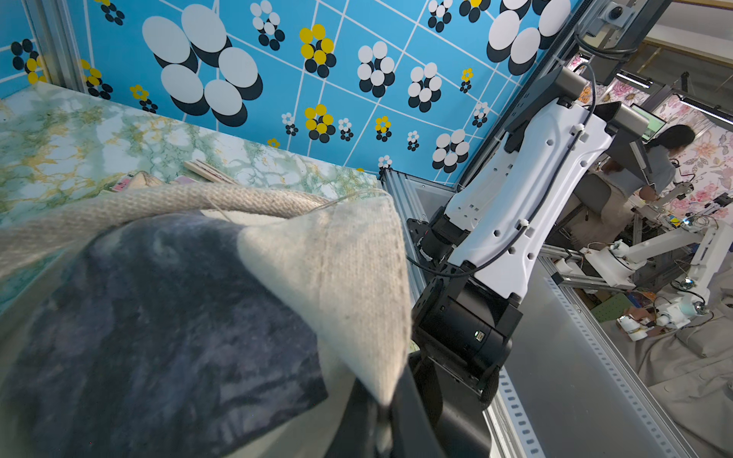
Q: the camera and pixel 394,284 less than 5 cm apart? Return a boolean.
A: False
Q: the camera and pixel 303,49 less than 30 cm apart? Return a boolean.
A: False
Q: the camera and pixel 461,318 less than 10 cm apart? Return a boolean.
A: False
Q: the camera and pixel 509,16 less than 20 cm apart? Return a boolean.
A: False
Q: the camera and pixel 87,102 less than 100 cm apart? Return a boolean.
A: True
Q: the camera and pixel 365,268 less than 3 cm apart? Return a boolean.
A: False
